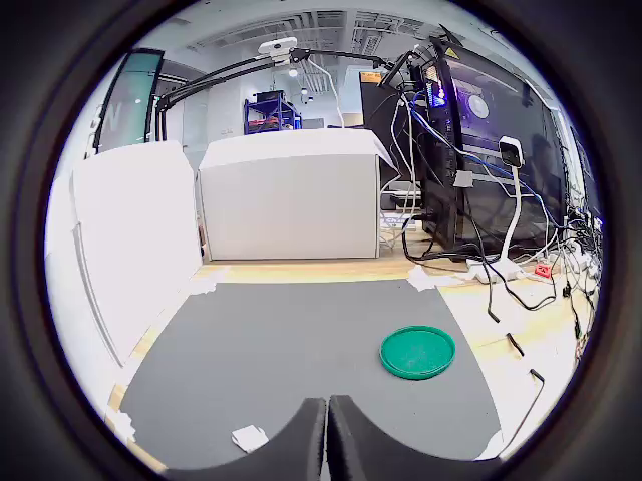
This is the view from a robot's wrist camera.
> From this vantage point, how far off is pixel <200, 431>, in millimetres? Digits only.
165
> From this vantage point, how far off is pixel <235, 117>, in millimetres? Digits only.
3950
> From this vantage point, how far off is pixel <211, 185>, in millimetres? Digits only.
488
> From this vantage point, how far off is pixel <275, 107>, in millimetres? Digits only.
4005
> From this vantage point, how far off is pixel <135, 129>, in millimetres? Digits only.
2055
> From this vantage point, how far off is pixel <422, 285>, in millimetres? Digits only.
415
